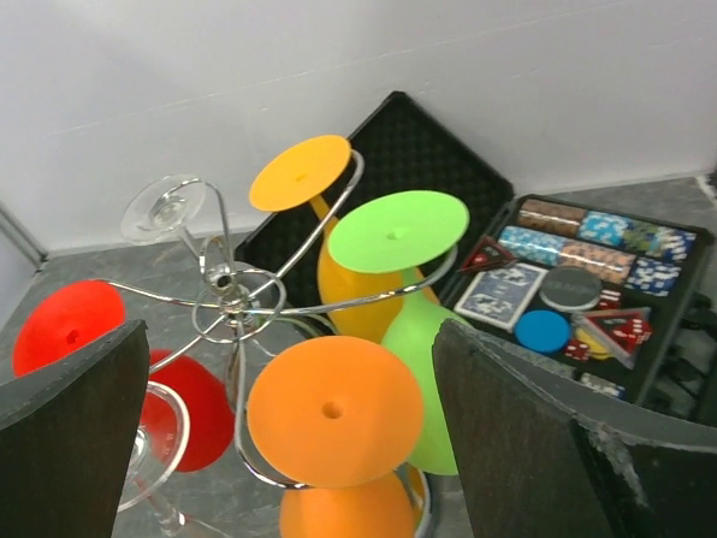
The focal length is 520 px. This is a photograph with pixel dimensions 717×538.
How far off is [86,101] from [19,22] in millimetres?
132

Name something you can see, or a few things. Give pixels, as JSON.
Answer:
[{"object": "wine glass rack", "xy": [236, 296]}]

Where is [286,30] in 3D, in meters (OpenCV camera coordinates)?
(-0.092, -0.304, 0.655)

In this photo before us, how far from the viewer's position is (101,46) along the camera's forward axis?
0.687 metres

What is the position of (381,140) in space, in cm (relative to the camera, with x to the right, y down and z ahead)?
(2.8, -16.5, 67.3)

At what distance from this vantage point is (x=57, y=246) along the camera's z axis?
1.008 metres

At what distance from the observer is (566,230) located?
623 mm

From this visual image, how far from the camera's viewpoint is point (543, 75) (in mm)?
671

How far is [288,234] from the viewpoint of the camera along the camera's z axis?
58.4cm

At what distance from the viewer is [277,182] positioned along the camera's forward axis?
1.135 ft

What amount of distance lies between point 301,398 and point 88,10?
0.673 meters

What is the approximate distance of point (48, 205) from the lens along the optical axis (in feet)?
3.032

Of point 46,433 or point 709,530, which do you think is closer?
point 709,530

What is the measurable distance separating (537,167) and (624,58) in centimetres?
17.1

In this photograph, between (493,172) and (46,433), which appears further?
(493,172)

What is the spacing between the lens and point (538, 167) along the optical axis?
769 mm

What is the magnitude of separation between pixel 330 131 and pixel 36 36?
1.439 ft

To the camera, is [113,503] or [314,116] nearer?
[113,503]
